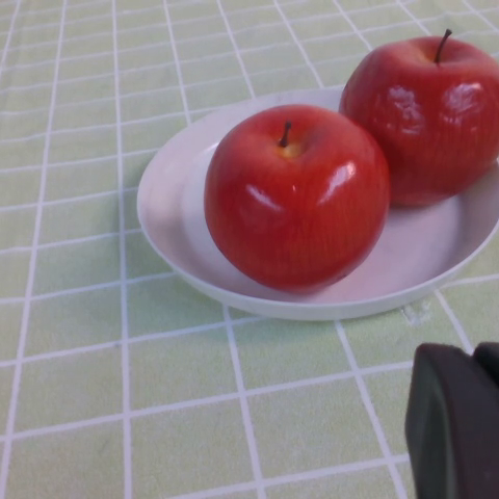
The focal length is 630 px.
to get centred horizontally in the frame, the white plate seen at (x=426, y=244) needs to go left.
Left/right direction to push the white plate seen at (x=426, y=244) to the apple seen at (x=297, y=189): left.
